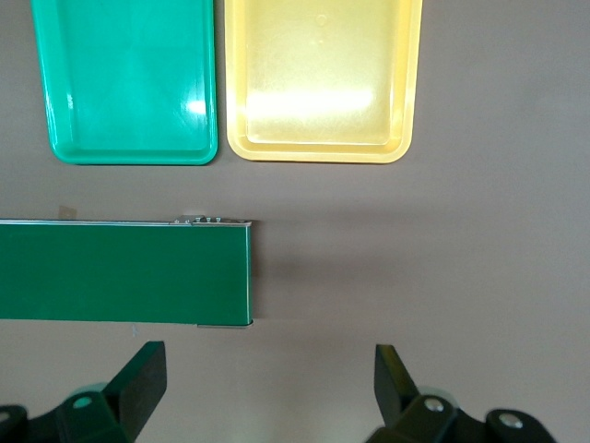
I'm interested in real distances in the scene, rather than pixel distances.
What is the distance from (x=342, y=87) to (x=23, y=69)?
479mm

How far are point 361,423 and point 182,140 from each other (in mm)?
572

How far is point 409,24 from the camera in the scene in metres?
0.49

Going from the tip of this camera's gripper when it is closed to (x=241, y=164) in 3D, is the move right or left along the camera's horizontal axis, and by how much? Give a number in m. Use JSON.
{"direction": "left", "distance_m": 0.074}

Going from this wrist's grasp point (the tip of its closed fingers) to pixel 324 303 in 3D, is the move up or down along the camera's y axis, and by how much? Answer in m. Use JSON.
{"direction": "down", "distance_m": 0.073}

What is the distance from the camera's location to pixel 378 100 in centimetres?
52.6

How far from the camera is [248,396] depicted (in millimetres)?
631

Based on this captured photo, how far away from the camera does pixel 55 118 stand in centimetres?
52.7

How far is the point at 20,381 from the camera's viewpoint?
63.9 cm

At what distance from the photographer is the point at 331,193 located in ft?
1.82

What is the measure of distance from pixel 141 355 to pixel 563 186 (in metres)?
0.63

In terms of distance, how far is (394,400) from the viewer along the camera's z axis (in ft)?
0.40

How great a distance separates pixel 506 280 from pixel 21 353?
0.84m

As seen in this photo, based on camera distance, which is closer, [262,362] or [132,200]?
[132,200]

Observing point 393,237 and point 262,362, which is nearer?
point 393,237

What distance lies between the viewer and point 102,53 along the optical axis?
52.3 centimetres

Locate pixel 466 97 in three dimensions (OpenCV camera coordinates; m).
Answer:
(0.247, -0.184, 0.519)

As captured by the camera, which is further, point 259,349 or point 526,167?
point 259,349

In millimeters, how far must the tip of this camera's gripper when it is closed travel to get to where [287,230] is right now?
407

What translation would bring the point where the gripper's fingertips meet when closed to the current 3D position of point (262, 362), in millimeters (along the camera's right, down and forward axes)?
(-50, 182, 453)

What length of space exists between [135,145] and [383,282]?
448 mm

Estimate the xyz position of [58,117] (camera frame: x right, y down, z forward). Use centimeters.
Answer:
(-35.8, -15.8, 52.9)

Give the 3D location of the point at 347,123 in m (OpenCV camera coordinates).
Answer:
(0.074, -0.149, 0.534)

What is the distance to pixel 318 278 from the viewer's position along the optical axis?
0.58 metres

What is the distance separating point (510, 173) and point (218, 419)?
64.3 cm
